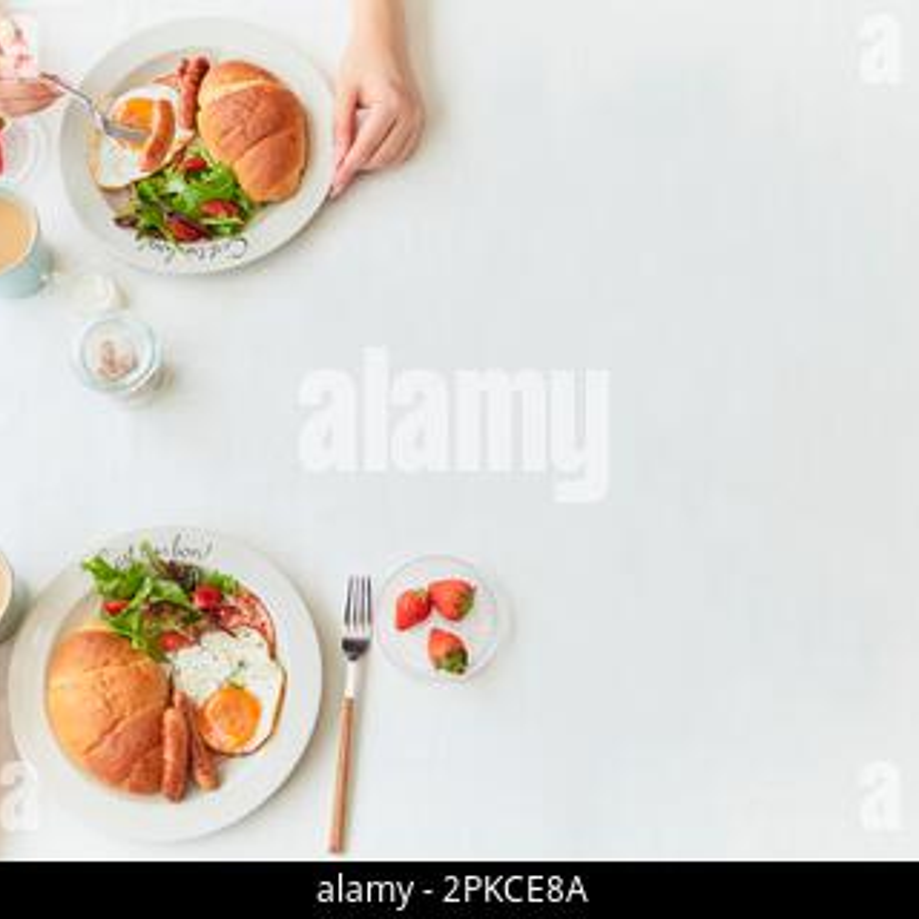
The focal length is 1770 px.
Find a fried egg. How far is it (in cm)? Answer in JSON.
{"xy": [231, 687], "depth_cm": 132.3}
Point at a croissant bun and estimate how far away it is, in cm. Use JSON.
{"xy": [254, 127], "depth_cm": 140.3}
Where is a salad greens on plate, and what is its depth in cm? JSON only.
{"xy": [159, 598], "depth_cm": 133.8}
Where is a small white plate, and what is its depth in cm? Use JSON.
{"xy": [234, 771], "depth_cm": 131.8}
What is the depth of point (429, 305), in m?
1.426
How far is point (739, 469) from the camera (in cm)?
139.4
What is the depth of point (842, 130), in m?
1.470
